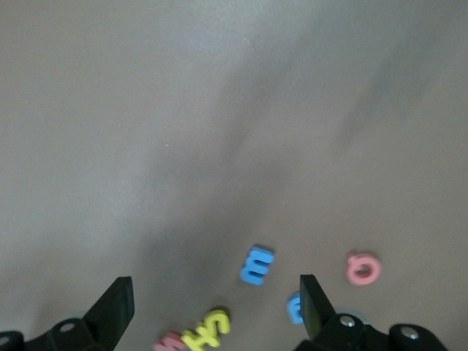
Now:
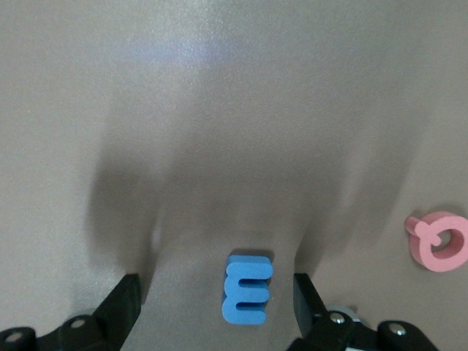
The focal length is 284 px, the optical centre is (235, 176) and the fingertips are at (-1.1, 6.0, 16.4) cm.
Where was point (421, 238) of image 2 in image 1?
[352, 264]
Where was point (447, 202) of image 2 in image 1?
[371, 250]
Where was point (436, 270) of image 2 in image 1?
[356, 283]
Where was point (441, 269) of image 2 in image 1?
[359, 283]
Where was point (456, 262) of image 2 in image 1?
[368, 281]
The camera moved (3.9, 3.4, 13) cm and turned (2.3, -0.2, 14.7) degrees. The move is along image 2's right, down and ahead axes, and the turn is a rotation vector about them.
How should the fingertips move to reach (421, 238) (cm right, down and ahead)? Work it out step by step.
Same point in image 1: (352, 264)
Lens distortion: small
With the camera's turn undone = (352, 264) rotated by (-2.3, 0.2, -14.7) degrees = (375, 243)
Disparity in x = 375 - 421 = -46 px
Pixels from centre = 375 - 235 = 140 px
Depth = (focal length * move right - pixels from centre * move ahead) / disparity = (284 * 3.9 - 140 * 13) / (-46) = (1107.6 - 1820) / (-46) = -712.4 / (-46) = 15.5 cm
Right of the camera = (x - centre x) * depth / focal length = (421 - 235) * 15.5 / 284 = 10.2 cm
Down from the camera = (y - centre y) * depth / focal length = (238 - 176) * 15.5 / 284 = 3.4 cm
Offset = (right, down, depth) - fingertips = (10.2, 3.4, 15.5) - (-1.1, 6.0, 16.4) = (11.3, -2.6, -0.9) cm
Would the fingertips close on that exact spot? no
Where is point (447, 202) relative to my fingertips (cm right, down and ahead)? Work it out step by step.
Same point in image 1: (371, 250)
Lens distortion: small
With the camera's turn undone = (371, 250) rotated by (-2.3, 0.2, -14.7) degrees = (389, 225)
Disparity in x = 389 - 447 = -58 px
Pixels from centre = 389 - 235 = 154 px
Depth = (focal length * move right - pixels from centre * move ahead) / disparity = (284 * 3.9 - 154 * 13) / (-58) = (1107.6 - 2002) / (-58) = -894.4 / (-58) = 15.4 cm
Right of the camera ≈ 11.7 cm
Down from the camera ≈ 1.4 cm
Offset = (right, down, depth) - fingertips = (11.7, 1.4, 15.4) - (-1.1, 6.0, 16.4) = (12.8, -4.6, -1.0) cm
Would the fingertips close on that exact spot? no
